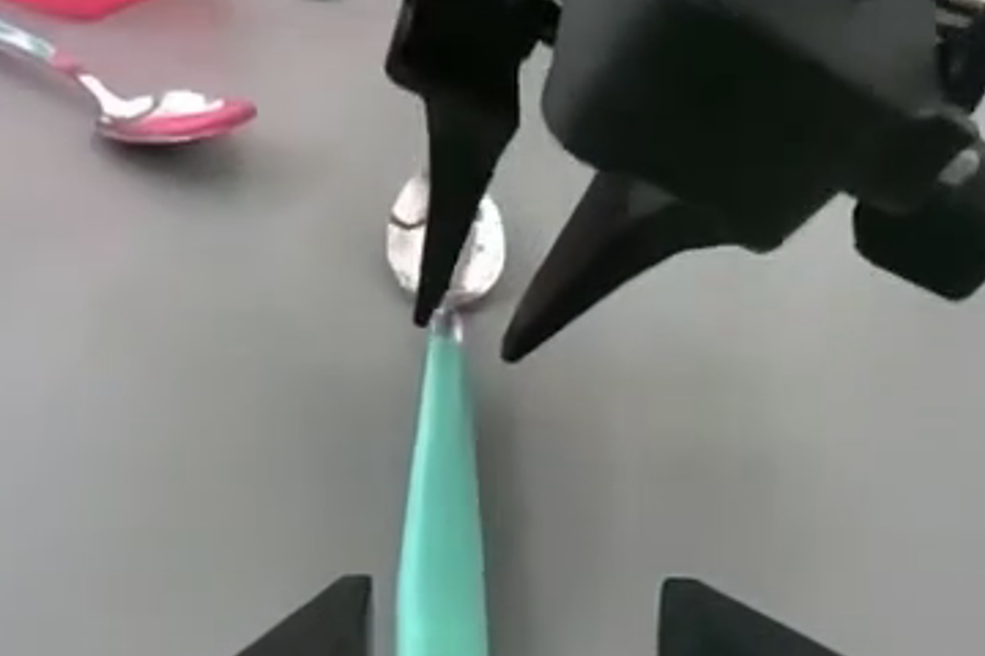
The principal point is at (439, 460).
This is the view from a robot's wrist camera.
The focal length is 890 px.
<question>From the gripper camera's point of view, where exactly is the teal handle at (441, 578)? Please answer with x, y, z in inches using the axes x right, y down, z forward.</question>
<answer>0.0, 1.0, 7.4</answer>
